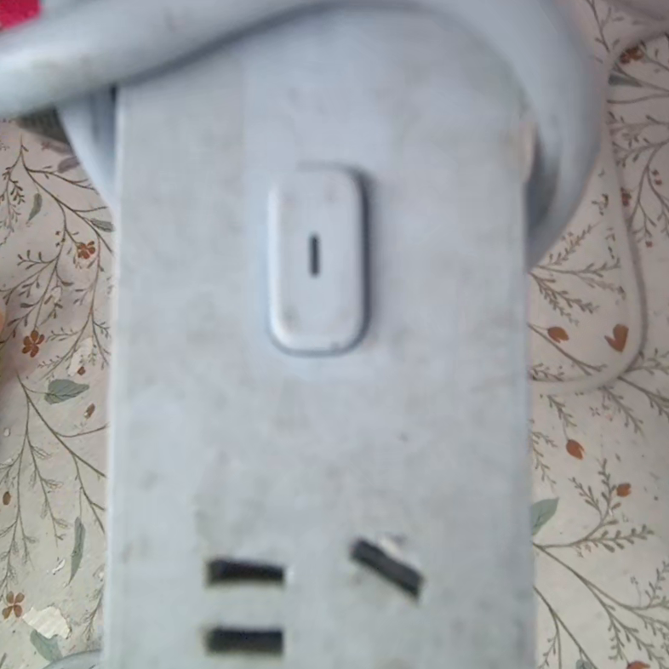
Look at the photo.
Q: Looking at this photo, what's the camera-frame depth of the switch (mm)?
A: Maybe 61 mm.
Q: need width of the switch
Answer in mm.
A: Best guess: 10 mm.
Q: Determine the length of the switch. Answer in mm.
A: I'd put the switch at 19 mm.
